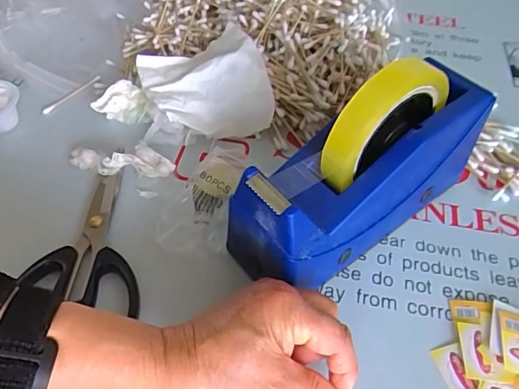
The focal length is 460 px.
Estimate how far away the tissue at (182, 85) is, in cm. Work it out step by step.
Endpoints: (91, 107), (259, 49)
Physical span ≈ 16.9 cm
Apparent span = √((259 - 91)² + (107 - 49)²) = 178 px
Depth = focal length × physical span / apparent span = 460 × 16.9 / 178 = 43.7 cm
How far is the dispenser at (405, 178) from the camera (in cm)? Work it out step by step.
Endpoints: (238, 264), (481, 86)
Physical span ≈ 21.4 cm
Apparent span = √((481 - 238)² + (264 - 86)²) = 301 px
Depth = focal length × physical span / apparent span = 460 × 21.4 / 301 = 32.7 cm
